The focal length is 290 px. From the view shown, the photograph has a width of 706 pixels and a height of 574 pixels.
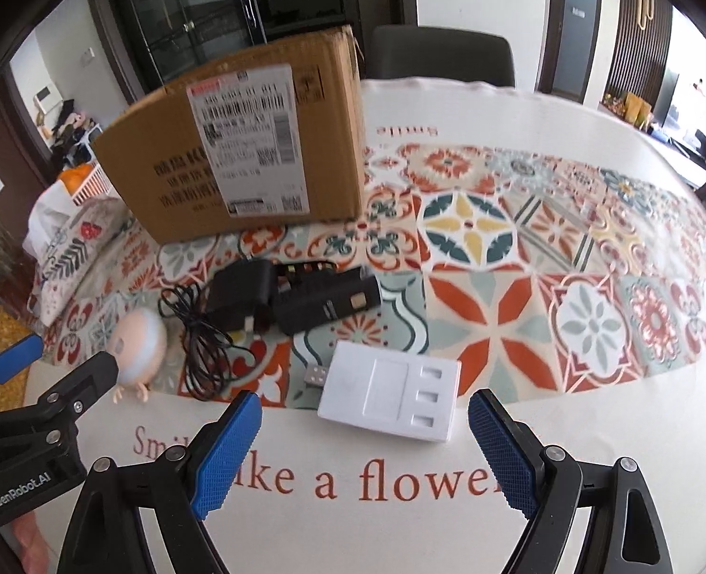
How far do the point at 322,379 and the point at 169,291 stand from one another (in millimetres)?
187

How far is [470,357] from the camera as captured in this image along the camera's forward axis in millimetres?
174

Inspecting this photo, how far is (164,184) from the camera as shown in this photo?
0.21 metres

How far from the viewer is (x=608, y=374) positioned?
0.15 metres

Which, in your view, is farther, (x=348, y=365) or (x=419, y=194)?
(x=419, y=194)

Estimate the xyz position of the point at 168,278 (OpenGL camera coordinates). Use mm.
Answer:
(-188, 13, -255)

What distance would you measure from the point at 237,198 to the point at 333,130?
102 millimetres

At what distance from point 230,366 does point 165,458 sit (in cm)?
13.3

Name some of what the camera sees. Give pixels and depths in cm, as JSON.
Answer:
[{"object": "white USB charger block", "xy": [392, 398], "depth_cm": 15.2}, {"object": "pink gadget", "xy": [141, 345], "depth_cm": 18.1}, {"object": "patterned tablecloth", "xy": [502, 281], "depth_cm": 20.2}]

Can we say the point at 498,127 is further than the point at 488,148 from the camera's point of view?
Yes

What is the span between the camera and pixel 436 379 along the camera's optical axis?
0.505 ft

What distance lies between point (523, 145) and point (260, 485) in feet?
1.50

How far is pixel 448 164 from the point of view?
29.0cm

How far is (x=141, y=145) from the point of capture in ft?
0.56

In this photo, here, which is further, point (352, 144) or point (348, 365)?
point (352, 144)

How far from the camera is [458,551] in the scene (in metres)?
0.11

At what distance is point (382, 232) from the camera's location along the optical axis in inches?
9.55

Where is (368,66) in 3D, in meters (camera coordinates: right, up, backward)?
(0.032, 0.586, -0.608)
